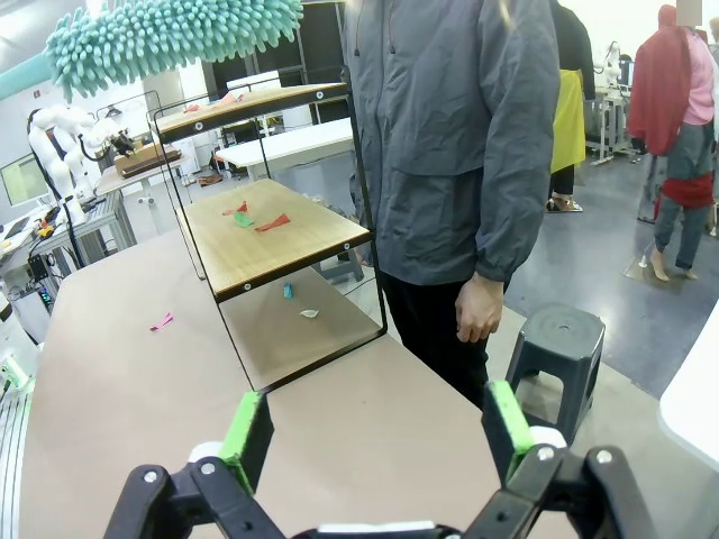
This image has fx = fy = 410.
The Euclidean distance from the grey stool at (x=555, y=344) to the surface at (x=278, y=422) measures 91 cm.
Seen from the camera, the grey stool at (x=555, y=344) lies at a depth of 107 cm.
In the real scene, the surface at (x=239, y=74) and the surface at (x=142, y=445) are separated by 683 cm, point to point.
